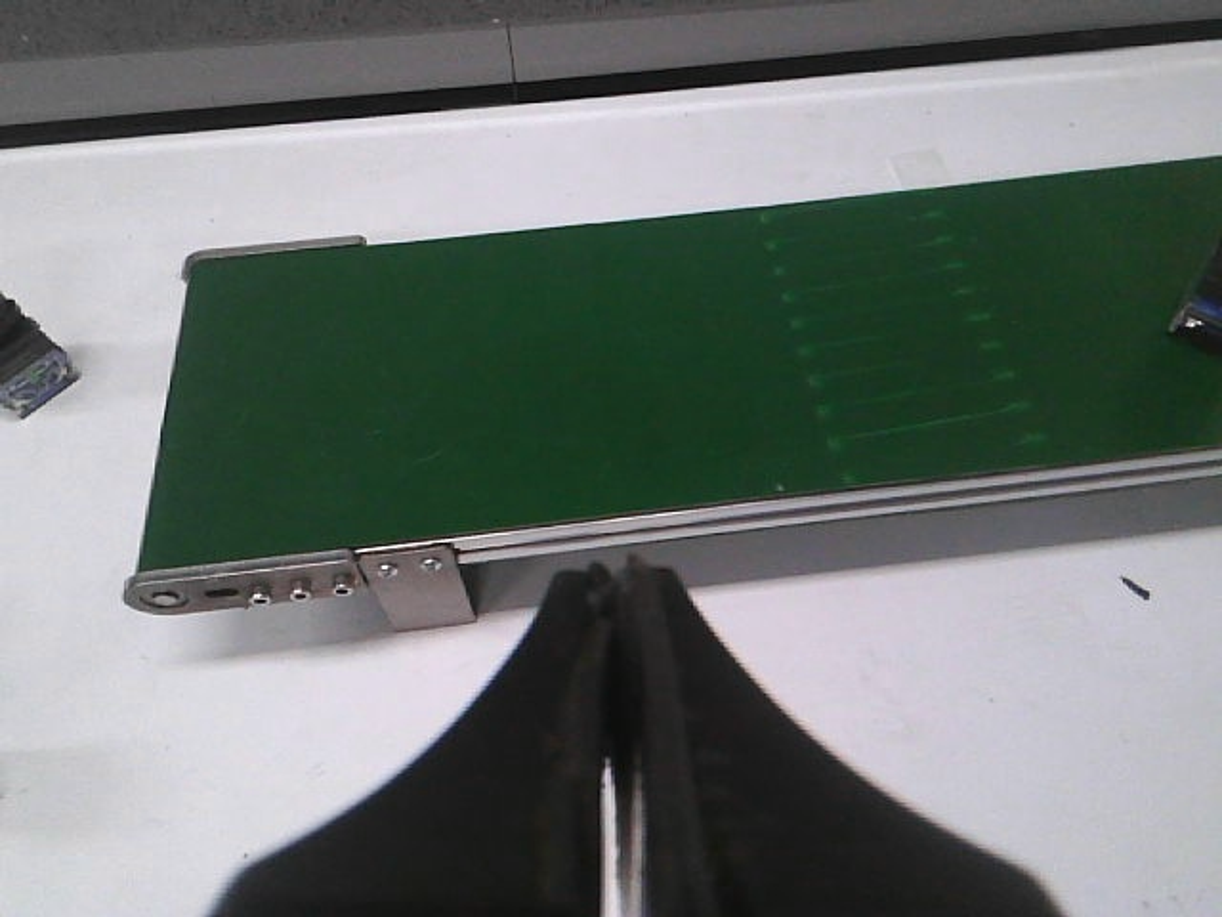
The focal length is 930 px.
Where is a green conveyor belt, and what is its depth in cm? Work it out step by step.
Position in the image: (516, 381)
Edges: (167, 416), (1175, 306)
Apparent size = sqrt((1175 - 167)^2 + (416 - 306)^2) = 1014 px
Actual size ≈ 40.3 cm
Depth = focal length * actual size / apparent size = 930 * 40.3 / 1014 = 37.0 cm
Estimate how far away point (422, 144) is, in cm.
55.1
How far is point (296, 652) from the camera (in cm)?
38.2
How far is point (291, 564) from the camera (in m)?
0.33
